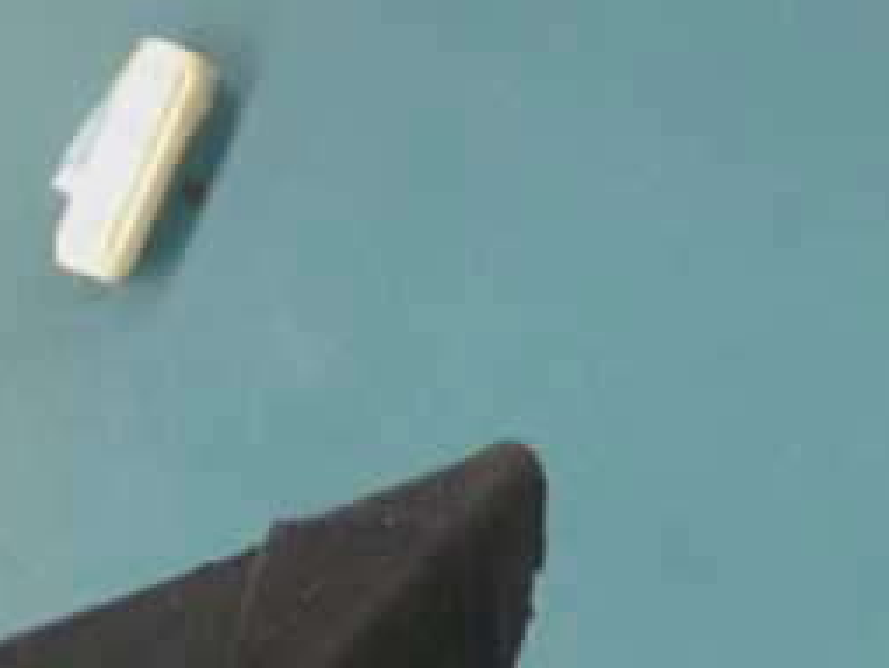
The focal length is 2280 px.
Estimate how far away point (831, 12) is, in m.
0.24
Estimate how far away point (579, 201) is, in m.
0.23
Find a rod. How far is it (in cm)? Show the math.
Location: (134, 159)
Endpoints: (89, 280), (195, 44)
Size in the image = √((195 − 89)² + (280 − 44)²) = 259 px
Real size ≈ 2.5 cm
Distance = focal length × real size ÷ size in the image = 2280 × 2.5 ÷ 259 = 22.0 cm
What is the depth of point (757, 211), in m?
0.24
